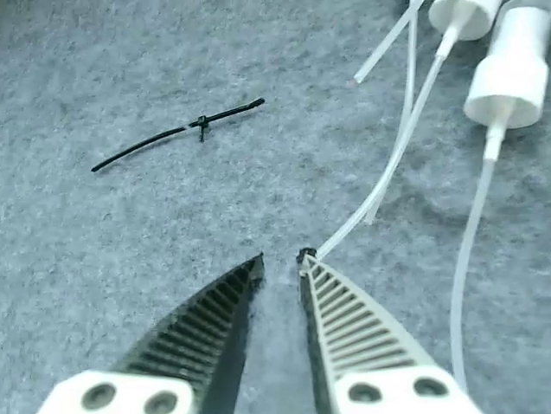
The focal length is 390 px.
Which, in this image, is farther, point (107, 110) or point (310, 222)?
point (107, 110)

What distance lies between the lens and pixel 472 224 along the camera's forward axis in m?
0.138

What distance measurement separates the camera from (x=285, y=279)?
0.161 m

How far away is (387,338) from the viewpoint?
9.2 centimetres

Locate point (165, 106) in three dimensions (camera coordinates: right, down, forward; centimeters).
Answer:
(-6.0, -5.5, 21.4)

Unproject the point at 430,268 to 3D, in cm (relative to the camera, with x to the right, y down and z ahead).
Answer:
(5.5, 2.2, 14.0)

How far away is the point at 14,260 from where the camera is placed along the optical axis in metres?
0.236

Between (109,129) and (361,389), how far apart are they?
0.674 ft

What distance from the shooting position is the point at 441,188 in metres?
0.145

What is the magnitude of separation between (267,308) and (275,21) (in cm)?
13.9

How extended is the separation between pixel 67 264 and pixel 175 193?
0.253ft

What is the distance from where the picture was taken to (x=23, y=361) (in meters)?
0.213

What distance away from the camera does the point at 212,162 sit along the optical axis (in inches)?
7.54

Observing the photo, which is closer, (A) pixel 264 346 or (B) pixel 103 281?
(A) pixel 264 346

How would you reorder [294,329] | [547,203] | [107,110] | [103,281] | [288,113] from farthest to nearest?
[107,110] > [103,281] > [288,113] > [294,329] > [547,203]

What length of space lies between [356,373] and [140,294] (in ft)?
0.456

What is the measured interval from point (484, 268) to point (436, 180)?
0.115ft

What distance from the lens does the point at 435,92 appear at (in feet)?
0.506

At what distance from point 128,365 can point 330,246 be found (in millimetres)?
89

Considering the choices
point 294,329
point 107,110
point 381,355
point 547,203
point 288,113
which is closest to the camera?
point 381,355

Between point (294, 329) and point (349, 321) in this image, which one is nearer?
point (349, 321)

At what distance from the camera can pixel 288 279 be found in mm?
161

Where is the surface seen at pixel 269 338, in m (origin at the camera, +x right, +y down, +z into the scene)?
(-0.002, 0.053, 0.158)
